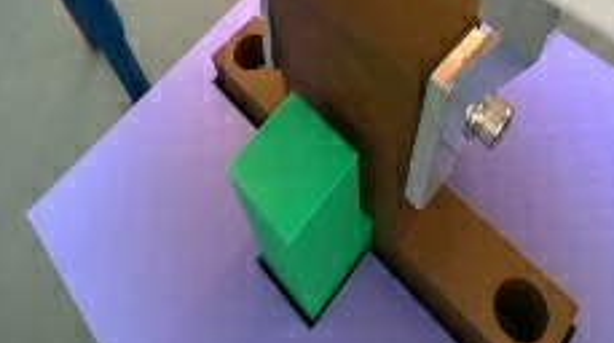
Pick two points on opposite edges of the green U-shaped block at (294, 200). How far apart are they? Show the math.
True size ≈ 6.0 cm
Endpoints: (241, 150), (356, 259)
Size in pixels = √((356 − 241)² + (259 − 150)²) = 158 px
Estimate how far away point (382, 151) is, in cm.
14.2
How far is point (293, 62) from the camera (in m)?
0.159
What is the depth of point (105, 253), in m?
0.188
